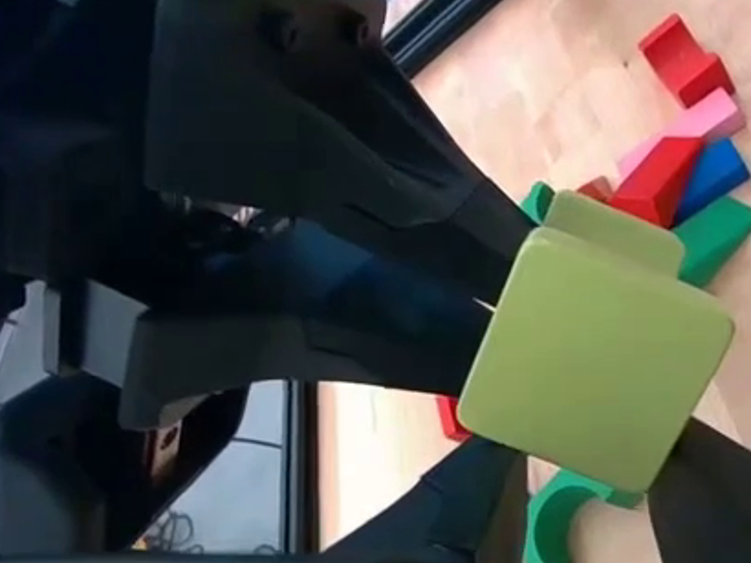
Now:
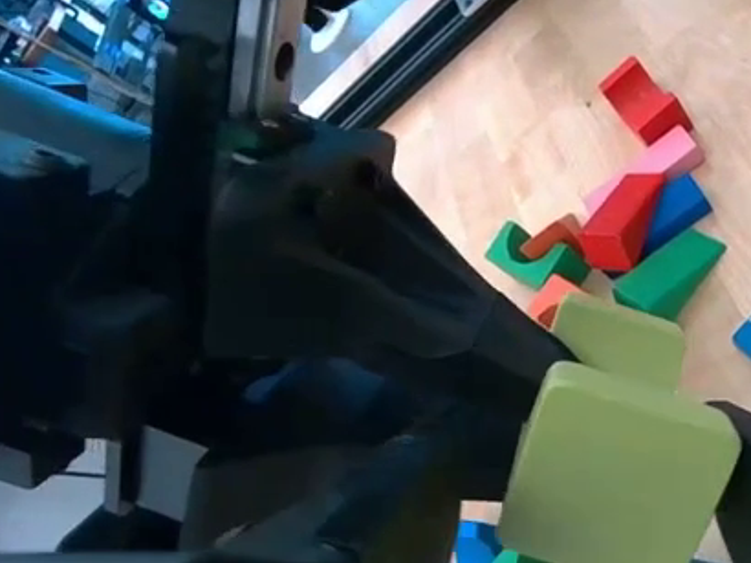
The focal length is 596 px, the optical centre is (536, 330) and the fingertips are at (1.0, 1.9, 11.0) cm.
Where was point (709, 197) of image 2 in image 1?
[749, 164]
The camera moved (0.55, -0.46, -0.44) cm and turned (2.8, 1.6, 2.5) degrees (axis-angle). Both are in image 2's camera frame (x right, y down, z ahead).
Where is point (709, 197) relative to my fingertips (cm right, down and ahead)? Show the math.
Match in image 1: (749, 164)
Lens distortion: small, but the parallax is too slight for a reliable depth
Estimated depth ~ 34.4 cm
Right of the camera = (x - centre x) * depth / focal length = (709 - 536) * 34.4 / 596 = 10.0 cm
Down from the camera = (y - centre y) * depth / focal length = (197 - 330) * 34.4 / 596 = -7.7 cm
Offset = (right, down, depth) - fingertips = (10.0, -7.7, 34.4) - (1.0, 1.9, 11.0) = (9.0, -9.6, 23.4) cm
Between the fingers? no
